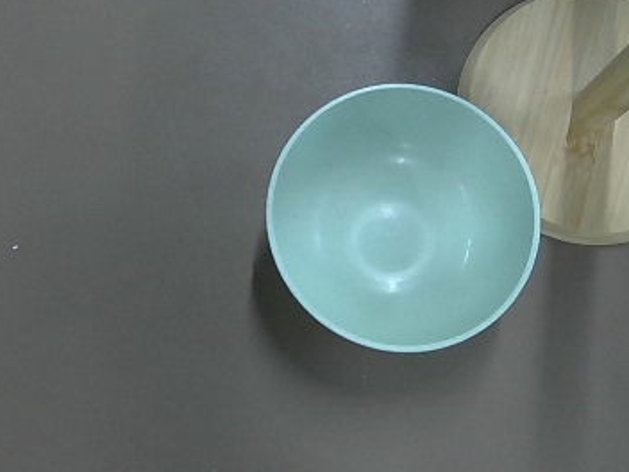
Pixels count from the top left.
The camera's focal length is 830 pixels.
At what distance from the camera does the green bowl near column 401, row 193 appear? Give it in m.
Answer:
0.452m
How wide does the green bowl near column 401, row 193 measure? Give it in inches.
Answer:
5.3in
